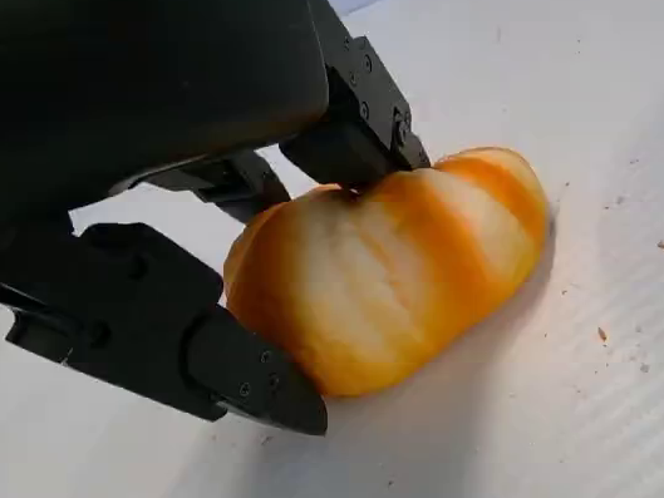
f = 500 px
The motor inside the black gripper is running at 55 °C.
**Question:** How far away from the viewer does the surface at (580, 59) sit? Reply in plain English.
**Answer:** The surface at (580, 59) sits 199 mm from the camera.

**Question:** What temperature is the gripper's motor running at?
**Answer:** 55 °C

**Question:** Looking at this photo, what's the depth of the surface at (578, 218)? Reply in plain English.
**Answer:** Along the camera's viewing axis, the surface at (578, 218) is 144 mm out.

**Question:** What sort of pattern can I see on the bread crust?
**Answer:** Golden-brown and pale bands

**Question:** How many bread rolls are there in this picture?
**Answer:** There is one bread roll.

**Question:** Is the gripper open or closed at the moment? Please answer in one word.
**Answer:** Closed

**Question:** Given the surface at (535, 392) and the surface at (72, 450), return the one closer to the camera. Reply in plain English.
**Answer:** From the camera's viewpoint, the closer of the surface at (535, 392) and the surface at (72, 450) is the surface at (535, 392).

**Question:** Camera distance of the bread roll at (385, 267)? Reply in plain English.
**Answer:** The estimated depth of the bread roll at (385, 267) from the camera is 124 mm.

